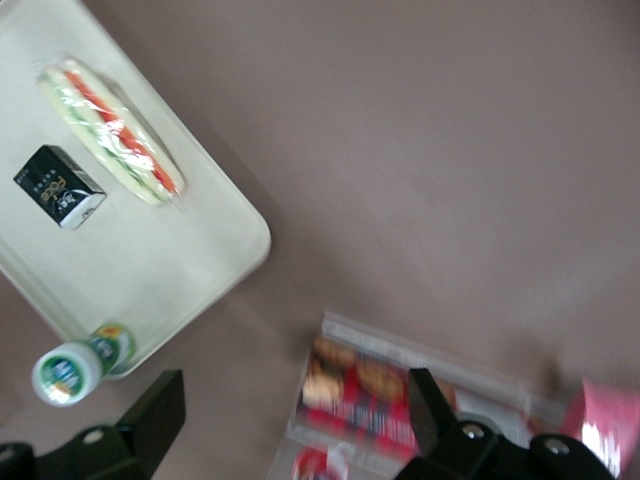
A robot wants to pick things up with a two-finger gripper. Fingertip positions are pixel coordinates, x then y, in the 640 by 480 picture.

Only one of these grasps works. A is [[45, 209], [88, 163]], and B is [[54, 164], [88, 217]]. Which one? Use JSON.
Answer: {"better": "A", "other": "finger_hits_object"}

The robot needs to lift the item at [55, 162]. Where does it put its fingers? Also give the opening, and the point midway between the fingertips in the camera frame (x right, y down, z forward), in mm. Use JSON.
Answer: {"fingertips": [[57, 137], [107, 202]], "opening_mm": 89, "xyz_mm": [-264, -77, 417]}

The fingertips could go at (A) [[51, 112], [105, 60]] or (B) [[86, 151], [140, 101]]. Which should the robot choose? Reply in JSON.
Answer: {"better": "B", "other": "off_balance"}

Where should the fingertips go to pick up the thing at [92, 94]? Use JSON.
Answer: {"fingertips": [[85, 155], [141, 96]]}

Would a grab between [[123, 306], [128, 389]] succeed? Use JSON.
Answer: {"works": false, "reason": "misses"}

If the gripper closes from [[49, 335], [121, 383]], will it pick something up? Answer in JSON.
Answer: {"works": true}

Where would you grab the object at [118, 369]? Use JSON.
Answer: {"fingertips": [[58, 335], [101, 397]]}

